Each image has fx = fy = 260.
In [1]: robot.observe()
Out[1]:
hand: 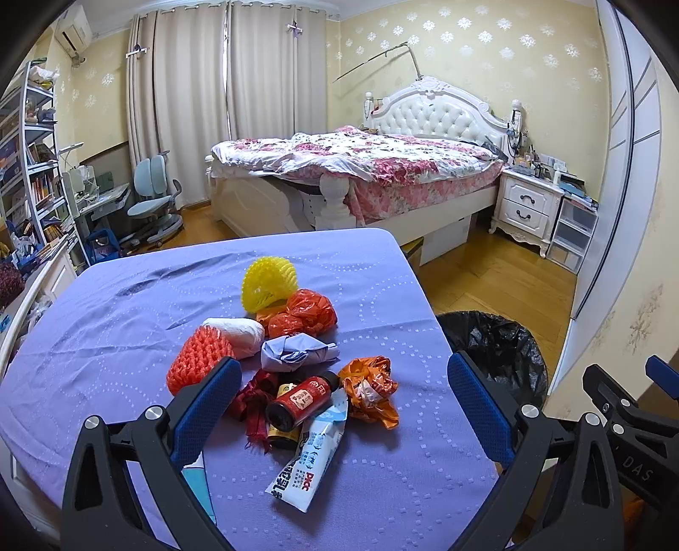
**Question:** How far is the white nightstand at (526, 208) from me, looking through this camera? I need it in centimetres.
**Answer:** About 152.2 cm.

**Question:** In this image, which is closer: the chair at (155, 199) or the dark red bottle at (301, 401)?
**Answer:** The dark red bottle.

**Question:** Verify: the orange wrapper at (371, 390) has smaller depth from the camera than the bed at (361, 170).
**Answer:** Yes.

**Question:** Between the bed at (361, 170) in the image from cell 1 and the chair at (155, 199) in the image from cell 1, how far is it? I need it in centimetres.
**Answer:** About 215.6 cm.

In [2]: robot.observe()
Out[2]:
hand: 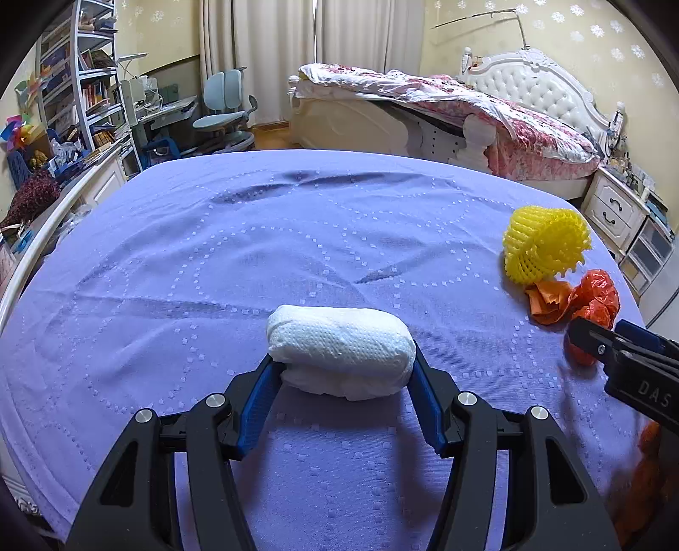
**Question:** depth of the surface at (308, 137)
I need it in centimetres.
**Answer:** About 171.4 cm.

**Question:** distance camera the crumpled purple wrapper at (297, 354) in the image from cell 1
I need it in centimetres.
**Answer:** About 21.0 cm.

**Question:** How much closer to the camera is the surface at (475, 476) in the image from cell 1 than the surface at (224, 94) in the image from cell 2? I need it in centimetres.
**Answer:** 148.7 cm.

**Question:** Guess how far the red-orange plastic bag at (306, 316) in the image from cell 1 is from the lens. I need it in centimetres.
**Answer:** About 24.4 cm.

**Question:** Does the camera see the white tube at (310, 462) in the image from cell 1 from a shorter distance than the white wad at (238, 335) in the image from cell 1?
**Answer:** Yes.

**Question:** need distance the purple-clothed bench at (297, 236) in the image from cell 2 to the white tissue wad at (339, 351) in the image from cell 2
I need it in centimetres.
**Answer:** About 12.7 cm.

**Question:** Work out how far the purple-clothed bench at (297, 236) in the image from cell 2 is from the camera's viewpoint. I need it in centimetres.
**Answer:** About 20.0 cm.

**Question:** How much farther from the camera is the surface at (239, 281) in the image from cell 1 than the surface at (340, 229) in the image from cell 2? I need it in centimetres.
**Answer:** 15.0 cm.

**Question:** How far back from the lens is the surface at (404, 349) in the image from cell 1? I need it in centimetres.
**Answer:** About 24.6 cm.

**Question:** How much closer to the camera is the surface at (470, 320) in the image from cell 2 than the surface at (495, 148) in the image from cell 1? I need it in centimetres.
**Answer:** 146.5 cm.

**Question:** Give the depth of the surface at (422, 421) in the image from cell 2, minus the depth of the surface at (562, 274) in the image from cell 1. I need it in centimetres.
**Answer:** -130.6 cm.

